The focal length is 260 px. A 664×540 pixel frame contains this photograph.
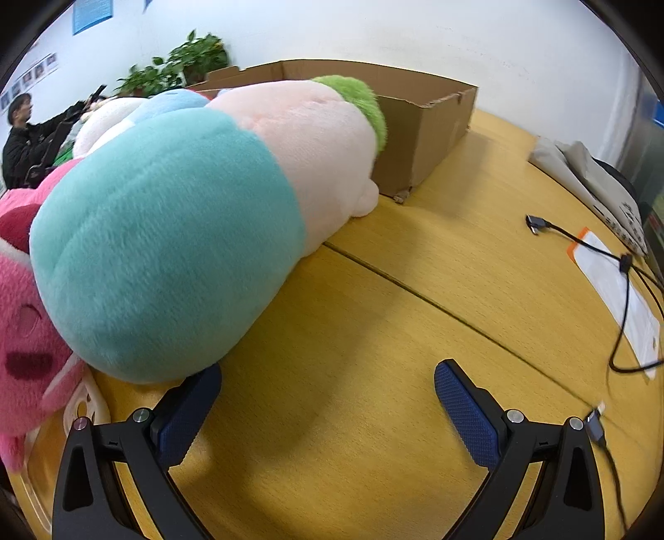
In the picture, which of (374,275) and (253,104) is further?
(374,275)

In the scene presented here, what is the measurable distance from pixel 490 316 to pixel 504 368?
33mm

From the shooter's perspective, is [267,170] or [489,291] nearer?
[267,170]

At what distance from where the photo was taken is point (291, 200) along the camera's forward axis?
0.080 m

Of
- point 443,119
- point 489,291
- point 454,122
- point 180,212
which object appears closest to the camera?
point 180,212

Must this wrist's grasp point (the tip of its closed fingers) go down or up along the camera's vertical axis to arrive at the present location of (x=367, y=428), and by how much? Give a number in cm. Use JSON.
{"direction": "down", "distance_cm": 2.5}

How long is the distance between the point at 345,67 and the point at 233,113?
491 millimetres

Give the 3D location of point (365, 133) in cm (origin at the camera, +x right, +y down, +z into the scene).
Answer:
(1.8, -7.2, 10.3)

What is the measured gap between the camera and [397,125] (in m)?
0.140

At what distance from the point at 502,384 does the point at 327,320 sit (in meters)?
0.101

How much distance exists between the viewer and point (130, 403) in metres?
0.097

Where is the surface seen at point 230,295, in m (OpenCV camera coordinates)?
(-0.028, 0.003, 0.070)

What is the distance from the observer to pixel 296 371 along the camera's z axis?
11.4 centimetres

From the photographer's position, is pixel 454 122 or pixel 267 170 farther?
pixel 454 122

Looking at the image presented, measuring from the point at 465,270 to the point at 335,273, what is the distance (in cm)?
8.5

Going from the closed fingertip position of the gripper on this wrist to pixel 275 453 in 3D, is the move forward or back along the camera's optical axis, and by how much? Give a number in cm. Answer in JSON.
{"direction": "back", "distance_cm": 3.9}

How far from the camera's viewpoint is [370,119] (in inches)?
4.21

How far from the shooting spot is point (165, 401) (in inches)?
2.79

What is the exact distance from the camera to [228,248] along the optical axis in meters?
0.065

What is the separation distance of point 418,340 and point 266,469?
9.5 cm

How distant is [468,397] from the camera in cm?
7.6

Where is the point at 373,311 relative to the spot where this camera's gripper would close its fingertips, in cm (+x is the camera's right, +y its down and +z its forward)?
(2.2, -2.3, 0.3)

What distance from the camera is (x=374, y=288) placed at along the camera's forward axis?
0.140 meters

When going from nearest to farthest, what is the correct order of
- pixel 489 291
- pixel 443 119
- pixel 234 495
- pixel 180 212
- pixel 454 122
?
pixel 180 212, pixel 234 495, pixel 489 291, pixel 443 119, pixel 454 122

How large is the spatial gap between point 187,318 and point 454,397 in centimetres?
9.9

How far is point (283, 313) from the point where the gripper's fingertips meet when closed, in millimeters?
33

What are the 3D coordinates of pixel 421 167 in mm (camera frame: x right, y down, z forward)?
(76, -97, 182)
